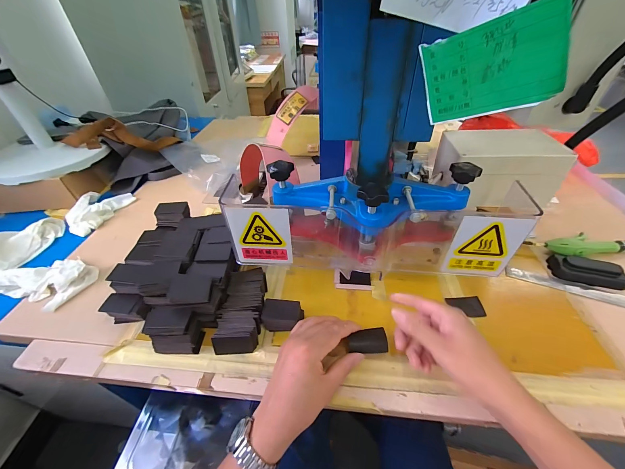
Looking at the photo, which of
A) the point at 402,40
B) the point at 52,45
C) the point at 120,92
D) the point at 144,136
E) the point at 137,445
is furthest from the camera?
the point at 120,92

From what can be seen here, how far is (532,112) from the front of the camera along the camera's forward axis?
1.567 feet

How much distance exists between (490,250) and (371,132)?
0.214 meters

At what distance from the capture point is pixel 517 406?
0.261 m

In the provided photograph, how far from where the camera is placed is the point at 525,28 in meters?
0.182

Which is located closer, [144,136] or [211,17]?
[144,136]

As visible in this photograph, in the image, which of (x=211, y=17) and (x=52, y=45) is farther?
(x=211, y=17)

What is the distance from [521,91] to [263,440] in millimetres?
402

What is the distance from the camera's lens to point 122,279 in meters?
0.450

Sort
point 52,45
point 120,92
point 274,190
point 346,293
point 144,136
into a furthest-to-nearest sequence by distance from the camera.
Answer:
point 120,92, point 52,45, point 144,136, point 346,293, point 274,190

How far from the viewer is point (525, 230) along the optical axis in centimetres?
31.9

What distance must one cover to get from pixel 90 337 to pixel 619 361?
833 millimetres

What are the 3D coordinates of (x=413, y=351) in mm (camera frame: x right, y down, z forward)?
(132, 153, 348)

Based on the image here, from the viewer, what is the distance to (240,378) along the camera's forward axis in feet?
1.211

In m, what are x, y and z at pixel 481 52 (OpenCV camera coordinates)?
(0.128, -0.138, 0.202)

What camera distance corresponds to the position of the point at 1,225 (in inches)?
25.78

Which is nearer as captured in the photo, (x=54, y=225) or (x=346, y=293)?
(x=346, y=293)

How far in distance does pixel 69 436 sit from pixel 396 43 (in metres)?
1.520

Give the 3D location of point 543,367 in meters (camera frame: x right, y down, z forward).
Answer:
(0.320, 0.184, 0.369)

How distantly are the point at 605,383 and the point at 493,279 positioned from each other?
184mm

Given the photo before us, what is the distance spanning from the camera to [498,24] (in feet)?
0.618

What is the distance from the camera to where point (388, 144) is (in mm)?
305

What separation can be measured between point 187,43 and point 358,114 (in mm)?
1181
